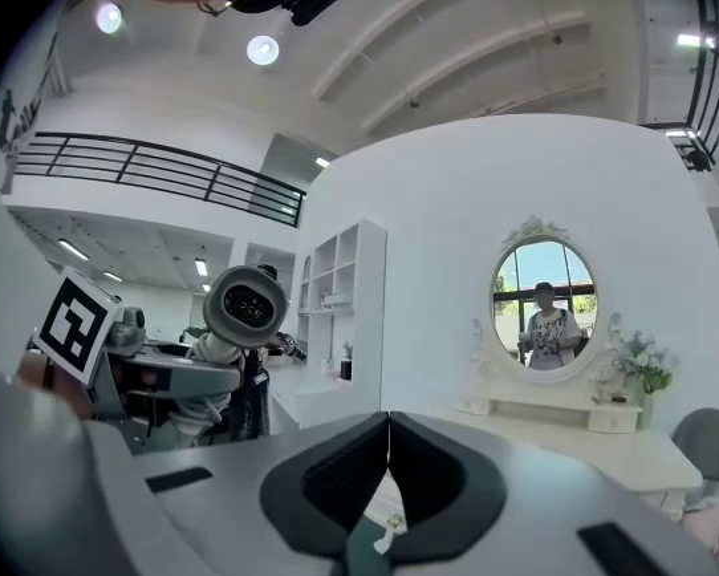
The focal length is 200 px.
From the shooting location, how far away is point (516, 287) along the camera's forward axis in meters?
0.732

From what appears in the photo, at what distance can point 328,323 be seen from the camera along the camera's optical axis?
6.186 feet

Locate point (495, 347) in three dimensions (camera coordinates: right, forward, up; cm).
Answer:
(58.9, 72.7, -25.0)

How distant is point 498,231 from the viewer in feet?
2.732

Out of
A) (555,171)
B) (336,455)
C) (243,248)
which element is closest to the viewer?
(336,455)

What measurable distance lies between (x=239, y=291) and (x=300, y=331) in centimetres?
190.7

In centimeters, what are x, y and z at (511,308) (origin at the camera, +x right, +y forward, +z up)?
(66.5, 73.0, -7.8)

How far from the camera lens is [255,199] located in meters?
3.347

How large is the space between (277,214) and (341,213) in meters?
1.967

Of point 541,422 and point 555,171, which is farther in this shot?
point 555,171

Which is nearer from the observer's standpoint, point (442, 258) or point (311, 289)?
point (442, 258)

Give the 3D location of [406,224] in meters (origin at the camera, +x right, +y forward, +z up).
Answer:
(0.325, 1.379, 0.452)

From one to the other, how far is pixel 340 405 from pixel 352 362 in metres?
0.270

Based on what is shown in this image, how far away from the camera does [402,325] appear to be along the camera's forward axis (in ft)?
4.045

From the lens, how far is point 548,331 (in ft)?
1.927

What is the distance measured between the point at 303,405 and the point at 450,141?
1.950m

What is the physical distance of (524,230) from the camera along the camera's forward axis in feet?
2.321

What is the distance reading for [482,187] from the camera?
945mm

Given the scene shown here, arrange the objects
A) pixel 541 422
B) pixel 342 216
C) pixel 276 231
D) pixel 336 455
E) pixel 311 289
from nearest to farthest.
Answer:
pixel 336 455 → pixel 541 422 → pixel 311 289 → pixel 342 216 → pixel 276 231

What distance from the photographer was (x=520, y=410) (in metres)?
0.564

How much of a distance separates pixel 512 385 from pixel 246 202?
4116 mm

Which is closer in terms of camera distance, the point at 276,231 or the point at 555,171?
the point at 555,171

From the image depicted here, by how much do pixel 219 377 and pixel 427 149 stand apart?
180.1 cm
